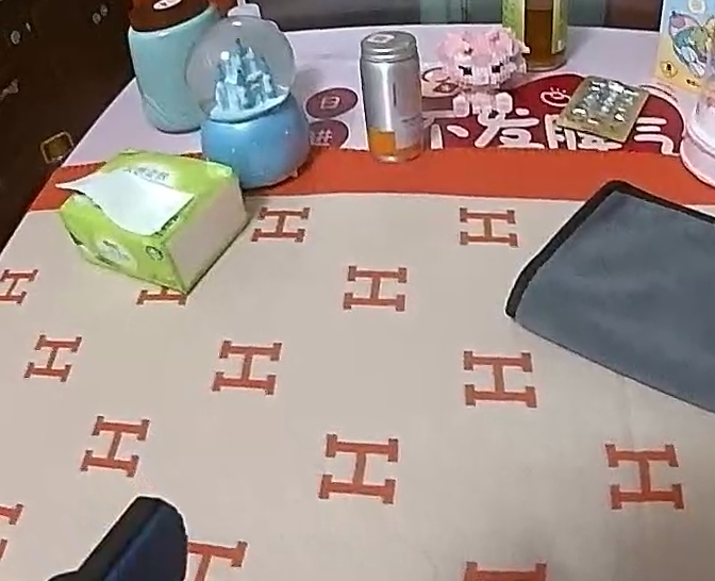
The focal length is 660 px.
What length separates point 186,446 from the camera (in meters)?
0.420

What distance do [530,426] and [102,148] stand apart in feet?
1.859

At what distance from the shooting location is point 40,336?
0.509 meters

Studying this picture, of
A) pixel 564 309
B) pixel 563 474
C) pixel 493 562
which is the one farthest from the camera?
pixel 564 309

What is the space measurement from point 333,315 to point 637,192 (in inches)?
10.71

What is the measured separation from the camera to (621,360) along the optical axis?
400 millimetres

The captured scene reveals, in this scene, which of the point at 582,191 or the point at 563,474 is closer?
the point at 563,474

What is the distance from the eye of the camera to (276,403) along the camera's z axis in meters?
0.434

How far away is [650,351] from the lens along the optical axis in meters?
0.397

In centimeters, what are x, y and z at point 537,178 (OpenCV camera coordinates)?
(15.8, -10.1, 55.9)

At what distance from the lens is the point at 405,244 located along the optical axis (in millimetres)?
522

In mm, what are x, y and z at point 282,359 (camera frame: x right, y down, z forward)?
(-53, 48, 459)

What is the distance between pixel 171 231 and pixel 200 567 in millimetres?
246

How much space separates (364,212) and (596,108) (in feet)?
0.902

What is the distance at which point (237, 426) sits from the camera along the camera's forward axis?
1.396 feet

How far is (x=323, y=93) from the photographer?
70.9 centimetres

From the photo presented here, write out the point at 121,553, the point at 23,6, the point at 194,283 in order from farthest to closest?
the point at 23,6, the point at 194,283, the point at 121,553

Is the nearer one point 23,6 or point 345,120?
point 345,120

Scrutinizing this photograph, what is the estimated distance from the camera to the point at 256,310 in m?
0.494

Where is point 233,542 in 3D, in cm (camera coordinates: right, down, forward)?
(-7.8, 14.8, 36.8)

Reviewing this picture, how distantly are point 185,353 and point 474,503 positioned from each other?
0.780 feet

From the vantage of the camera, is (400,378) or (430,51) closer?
(400,378)

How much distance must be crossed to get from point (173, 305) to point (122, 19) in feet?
6.135
